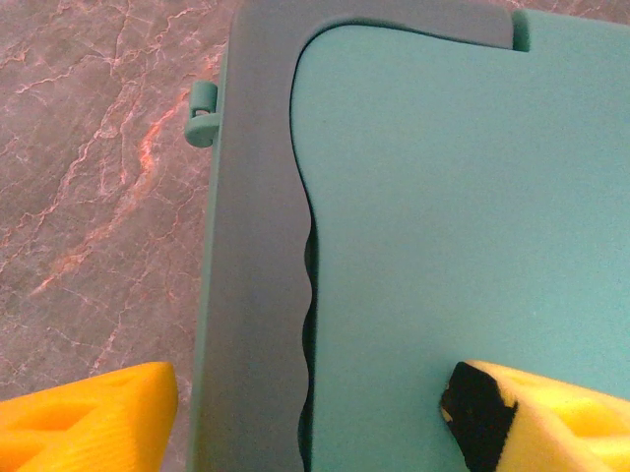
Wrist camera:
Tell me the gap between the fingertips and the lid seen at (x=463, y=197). The gap is 5.7 centimeters.
